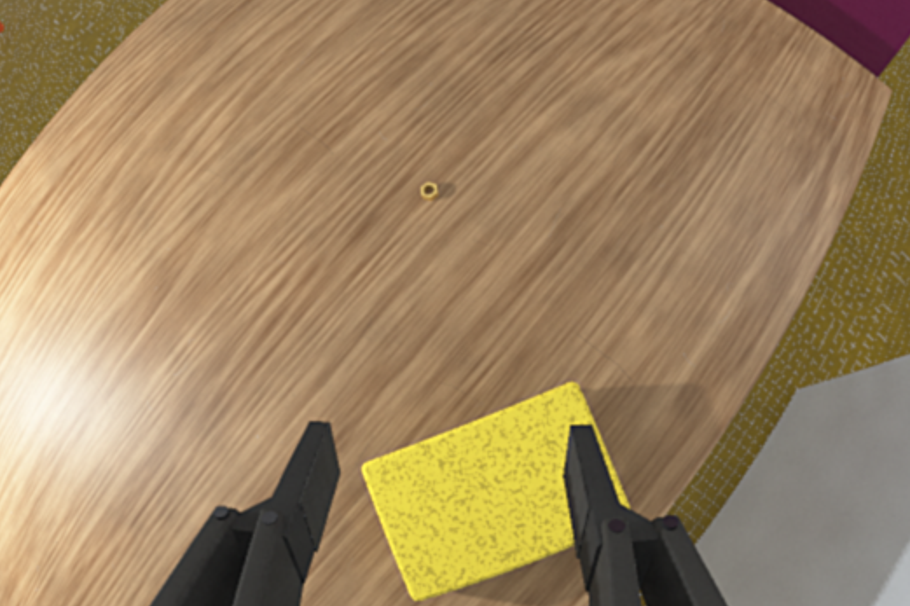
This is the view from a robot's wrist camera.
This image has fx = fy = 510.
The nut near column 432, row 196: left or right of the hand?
Left.
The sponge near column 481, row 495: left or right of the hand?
Right.
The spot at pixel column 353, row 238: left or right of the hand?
Left.
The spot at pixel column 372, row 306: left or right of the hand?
Left.
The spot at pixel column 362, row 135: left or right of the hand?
Left.
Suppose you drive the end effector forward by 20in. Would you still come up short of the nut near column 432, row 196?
No.
